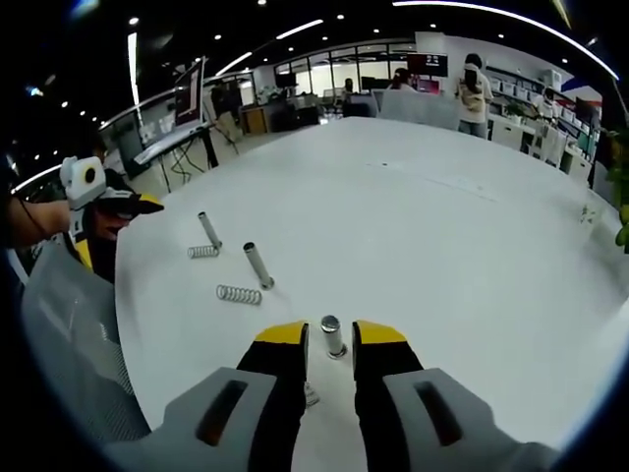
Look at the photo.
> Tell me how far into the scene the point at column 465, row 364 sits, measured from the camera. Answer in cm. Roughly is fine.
12 centimetres
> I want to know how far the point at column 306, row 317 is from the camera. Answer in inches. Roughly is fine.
7 inches
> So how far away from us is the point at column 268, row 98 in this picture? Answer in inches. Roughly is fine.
176 inches
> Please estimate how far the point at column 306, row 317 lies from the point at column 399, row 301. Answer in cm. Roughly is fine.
9 centimetres
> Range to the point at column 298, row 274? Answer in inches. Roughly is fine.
9 inches
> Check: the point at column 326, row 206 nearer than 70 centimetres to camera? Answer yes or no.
yes
